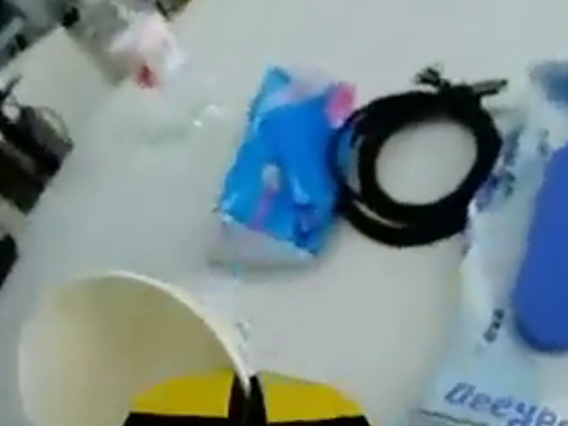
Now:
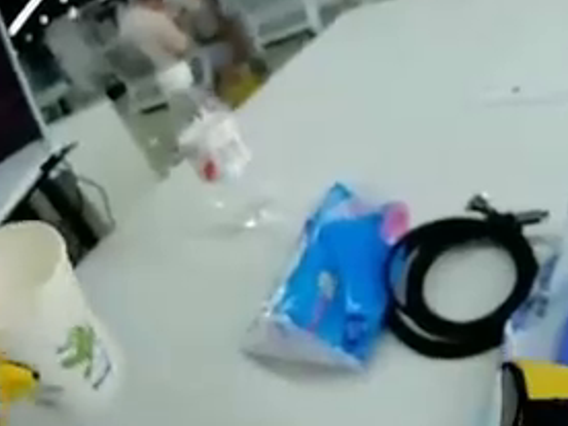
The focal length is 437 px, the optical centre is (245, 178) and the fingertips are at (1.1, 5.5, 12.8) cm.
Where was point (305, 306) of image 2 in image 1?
[249, 202]
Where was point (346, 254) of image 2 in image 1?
[291, 142]
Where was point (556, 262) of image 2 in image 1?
[521, 136]
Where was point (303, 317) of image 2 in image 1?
[248, 215]
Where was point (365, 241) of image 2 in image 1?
[310, 127]
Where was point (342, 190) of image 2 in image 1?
[281, 75]
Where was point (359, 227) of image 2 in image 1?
[302, 112]
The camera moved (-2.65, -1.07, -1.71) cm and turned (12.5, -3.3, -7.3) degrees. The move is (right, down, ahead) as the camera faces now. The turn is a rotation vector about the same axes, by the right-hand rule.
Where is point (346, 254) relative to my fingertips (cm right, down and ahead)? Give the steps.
In image 1: (291, 142)
Lens distortion: too large to triangulate
Estimated depth: about 29.1 cm
Right of the camera: about 7.0 cm
Down from the camera: about 5.2 cm
Offset = (right, down, depth) - fingertips = (7.0, 5.2, 29.1) - (1.1, 5.5, 12.8) = (5.9, -0.3, 16.3) cm
Between the fingers? no
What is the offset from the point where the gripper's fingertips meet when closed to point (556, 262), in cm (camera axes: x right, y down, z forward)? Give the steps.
In image 1: (521, 136)
Lens distortion: too large to triangulate
Estimated depth: about 20.6 cm
Right of the camera: about 18.3 cm
Down from the camera: about 4.9 cm
Offset = (right, down, depth) - fingertips = (18.3, 4.9, 20.6) - (1.1, 5.5, 12.8) = (17.2, -0.6, 7.8) cm
Between the fingers? no
